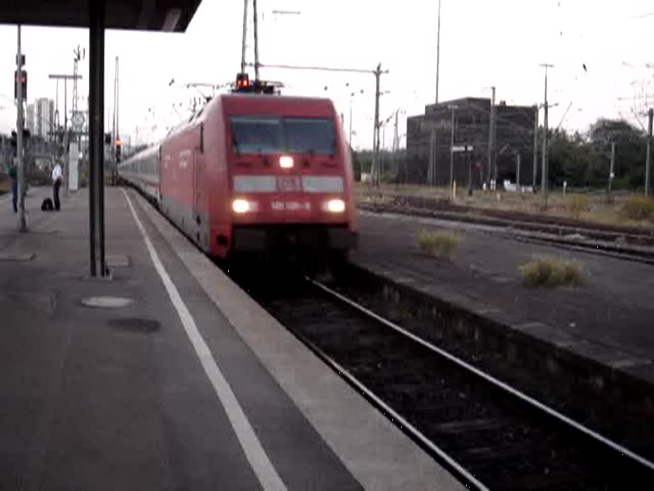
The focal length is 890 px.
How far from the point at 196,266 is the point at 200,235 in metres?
1.53

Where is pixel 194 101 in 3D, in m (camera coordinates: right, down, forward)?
(-6.42, -6.97, 43.19)

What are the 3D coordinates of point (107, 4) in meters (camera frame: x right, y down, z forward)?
(-3.39, -3.72, 13.78)

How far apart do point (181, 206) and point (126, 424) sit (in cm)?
1359

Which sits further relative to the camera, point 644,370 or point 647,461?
point 644,370

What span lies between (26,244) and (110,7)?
5341mm

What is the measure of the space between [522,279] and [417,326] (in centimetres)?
253

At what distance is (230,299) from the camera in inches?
436

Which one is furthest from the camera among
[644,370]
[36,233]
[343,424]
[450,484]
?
[36,233]

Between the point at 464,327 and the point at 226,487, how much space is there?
6.60m

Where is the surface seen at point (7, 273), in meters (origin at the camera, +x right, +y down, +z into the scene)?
(-4.53, 0.40, 12.67)

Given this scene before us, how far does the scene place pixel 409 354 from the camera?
9898mm

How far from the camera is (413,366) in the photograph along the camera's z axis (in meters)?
9.41

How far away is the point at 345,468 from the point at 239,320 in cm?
477

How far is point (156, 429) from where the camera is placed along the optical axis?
5.60 meters

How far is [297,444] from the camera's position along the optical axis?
5.45 meters

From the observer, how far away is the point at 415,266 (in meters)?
15.7

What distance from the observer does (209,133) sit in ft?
47.3

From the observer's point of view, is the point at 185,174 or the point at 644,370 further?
the point at 185,174

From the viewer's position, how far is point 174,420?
19.0ft

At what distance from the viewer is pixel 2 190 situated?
44.9m

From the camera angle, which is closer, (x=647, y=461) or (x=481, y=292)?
(x=647, y=461)

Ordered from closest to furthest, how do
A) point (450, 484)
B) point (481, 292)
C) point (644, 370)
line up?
point (450, 484)
point (644, 370)
point (481, 292)
